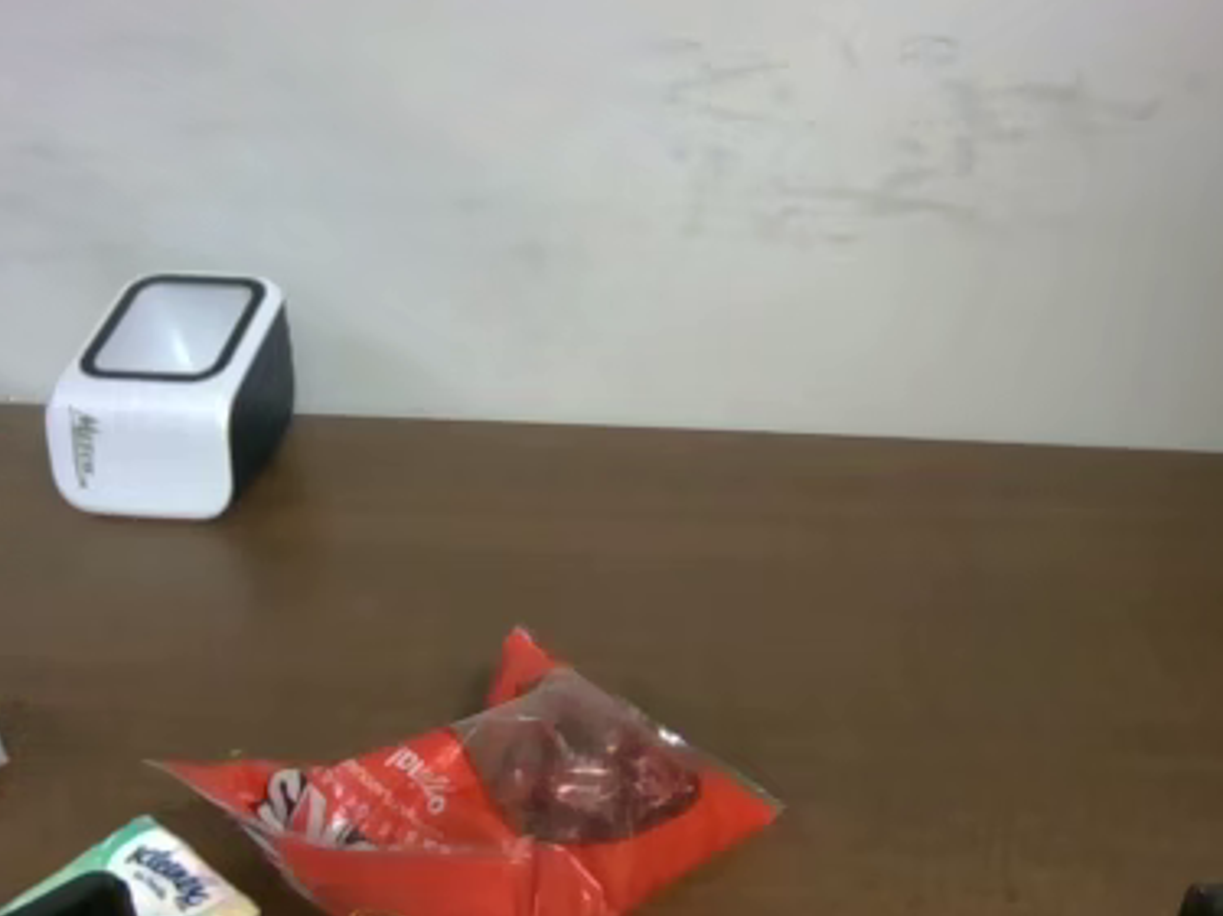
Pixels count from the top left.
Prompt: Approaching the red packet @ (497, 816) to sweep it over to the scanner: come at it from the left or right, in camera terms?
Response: Right

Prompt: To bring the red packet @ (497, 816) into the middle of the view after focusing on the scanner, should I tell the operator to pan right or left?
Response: Right

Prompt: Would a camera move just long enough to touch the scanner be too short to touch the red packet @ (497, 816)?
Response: No

